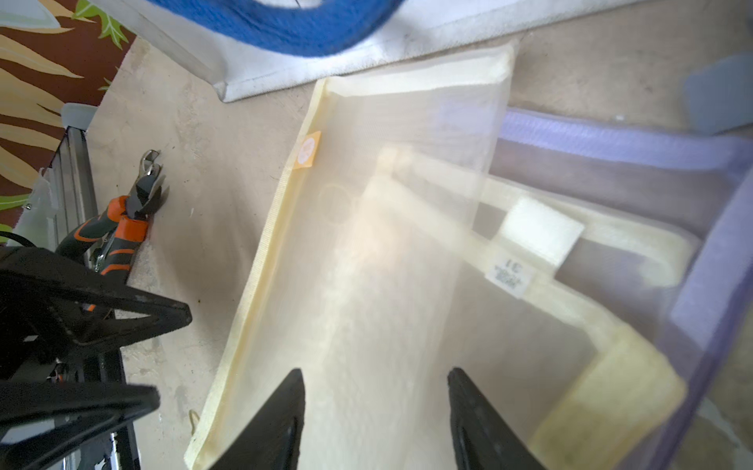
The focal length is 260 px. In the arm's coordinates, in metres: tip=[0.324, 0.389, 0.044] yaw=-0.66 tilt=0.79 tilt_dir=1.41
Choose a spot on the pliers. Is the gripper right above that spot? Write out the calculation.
Pliers: pixel (119, 227)
Where the gripper would land: (406, 363)
Gap right in the picture ≈ -0.269 m
Gap up in the picture ≈ 0.084 m
Picture right, in the arm's axes = (cos(yaw), sin(yaw)) = (cos(-0.66), sin(-0.66)) = (0.790, -0.613)
Picture up, in the arm's axes = (-sin(yaw), cos(yaw)) = (0.613, 0.790)
Move = gap right × picture right + gap up × picture up = -0.269 × (0.790, -0.613) + 0.084 × (0.613, 0.790) = (-0.161, 0.231) m
Goal = tip + move = (0.324, 0.389) + (-0.161, 0.231) = (0.163, 0.620) m
Distance to move = √((-0.161)² + 0.231²) = 0.282 m
Lined up (within 0.02 m)? 0.282 ≥ 0.02, so no
